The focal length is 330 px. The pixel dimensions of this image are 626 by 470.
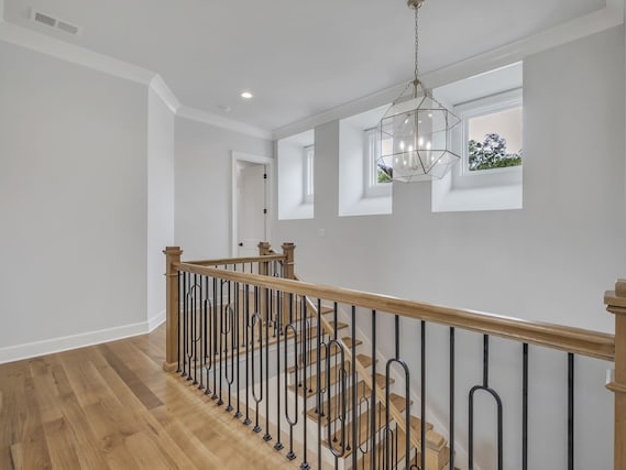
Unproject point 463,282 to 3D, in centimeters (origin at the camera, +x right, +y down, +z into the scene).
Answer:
(148, 46, 330)

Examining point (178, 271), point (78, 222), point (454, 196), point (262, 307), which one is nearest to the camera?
point (178, 271)

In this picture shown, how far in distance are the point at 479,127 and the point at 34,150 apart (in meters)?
4.30

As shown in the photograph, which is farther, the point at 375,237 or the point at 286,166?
the point at 286,166

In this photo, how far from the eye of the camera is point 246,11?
2.47 meters

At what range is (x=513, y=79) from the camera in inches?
127

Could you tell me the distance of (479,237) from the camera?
10.5 feet

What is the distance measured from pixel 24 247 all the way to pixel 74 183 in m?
0.68

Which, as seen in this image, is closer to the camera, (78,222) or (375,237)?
(78,222)

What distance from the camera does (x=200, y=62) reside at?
3.22 metres

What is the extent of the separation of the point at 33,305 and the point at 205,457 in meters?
2.27

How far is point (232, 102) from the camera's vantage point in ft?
13.9

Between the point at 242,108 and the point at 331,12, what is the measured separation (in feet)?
7.28

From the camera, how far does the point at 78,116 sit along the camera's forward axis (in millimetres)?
3052

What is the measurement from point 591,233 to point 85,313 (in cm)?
437

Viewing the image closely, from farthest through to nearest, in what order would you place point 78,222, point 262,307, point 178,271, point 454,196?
point 262,307 → point 454,196 → point 78,222 → point 178,271

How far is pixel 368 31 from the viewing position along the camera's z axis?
273 cm

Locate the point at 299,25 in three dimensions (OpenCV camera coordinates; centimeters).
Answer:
(-11, -167, 266)

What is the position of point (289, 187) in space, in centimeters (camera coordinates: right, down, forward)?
(-39, -78, 551)

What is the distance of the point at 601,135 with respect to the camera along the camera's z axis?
254 cm

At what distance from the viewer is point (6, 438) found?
5.68 feet

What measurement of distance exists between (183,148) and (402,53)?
2.92 metres

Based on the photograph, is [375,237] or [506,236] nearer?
[506,236]
